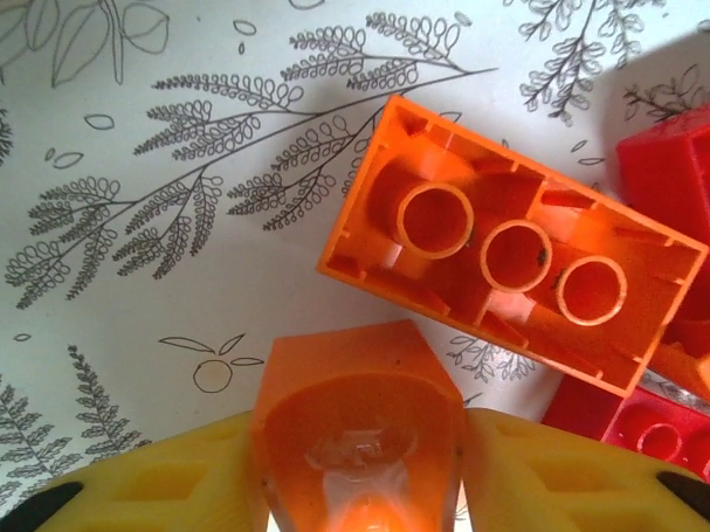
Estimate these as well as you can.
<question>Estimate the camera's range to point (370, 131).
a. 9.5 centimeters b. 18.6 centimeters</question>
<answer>a. 9.5 centimeters</answer>
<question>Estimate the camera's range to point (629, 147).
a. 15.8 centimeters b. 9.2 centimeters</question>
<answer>b. 9.2 centimeters</answer>
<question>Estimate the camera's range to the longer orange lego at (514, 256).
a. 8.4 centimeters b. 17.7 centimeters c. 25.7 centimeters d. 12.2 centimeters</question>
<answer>a. 8.4 centimeters</answer>
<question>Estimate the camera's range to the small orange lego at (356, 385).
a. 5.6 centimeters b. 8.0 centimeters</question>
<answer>b. 8.0 centimeters</answer>
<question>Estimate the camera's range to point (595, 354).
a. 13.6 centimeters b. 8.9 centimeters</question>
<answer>b. 8.9 centimeters</answer>
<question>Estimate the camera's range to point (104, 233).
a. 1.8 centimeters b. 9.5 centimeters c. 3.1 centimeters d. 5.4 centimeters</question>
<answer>b. 9.5 centimeters</answer>
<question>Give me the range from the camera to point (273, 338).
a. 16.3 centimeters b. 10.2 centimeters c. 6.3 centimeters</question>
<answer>b. 10.2 centimeters</answer>
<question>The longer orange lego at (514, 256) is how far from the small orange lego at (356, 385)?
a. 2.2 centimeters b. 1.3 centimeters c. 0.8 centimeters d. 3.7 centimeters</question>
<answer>d. 3.7 centimeters</answer>
